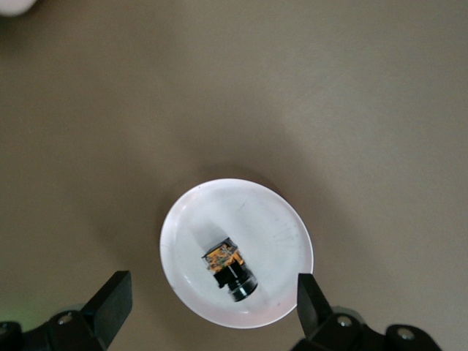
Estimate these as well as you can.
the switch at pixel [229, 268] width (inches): 1.5
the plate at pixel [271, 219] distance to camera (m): 0.334
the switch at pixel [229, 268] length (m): 0.068
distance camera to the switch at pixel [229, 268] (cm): 32.3
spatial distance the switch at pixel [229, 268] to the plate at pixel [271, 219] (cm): 7.4
